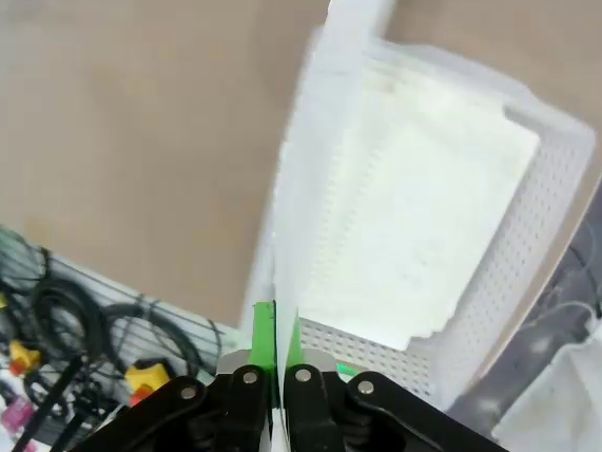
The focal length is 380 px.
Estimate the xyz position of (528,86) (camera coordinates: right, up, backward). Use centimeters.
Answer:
(19.4, 12.2, -27.4)

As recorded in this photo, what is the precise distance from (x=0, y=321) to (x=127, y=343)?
363 millimetres

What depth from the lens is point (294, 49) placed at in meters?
0.30

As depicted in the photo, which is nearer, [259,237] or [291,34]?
[291,34]

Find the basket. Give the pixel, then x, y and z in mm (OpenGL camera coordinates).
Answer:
(548, 225), at (186, 2, -247)

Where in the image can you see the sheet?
[311,179]

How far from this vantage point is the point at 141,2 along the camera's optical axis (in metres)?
0.30

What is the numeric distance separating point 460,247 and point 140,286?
357 millimetres

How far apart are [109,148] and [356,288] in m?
0.30

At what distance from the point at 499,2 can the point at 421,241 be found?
9.01 inches

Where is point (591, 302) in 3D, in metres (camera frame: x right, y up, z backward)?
(1.139, -0.290, -1.174)

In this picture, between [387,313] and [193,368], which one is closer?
[387,313]

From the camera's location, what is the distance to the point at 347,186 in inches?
12.94

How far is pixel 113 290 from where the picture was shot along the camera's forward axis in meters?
0.63

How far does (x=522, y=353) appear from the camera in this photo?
4.300ft

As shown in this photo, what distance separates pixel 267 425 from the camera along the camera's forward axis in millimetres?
87

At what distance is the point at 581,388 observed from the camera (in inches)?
41.42

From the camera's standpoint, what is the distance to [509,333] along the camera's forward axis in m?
0.37

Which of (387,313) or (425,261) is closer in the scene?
(425,261)
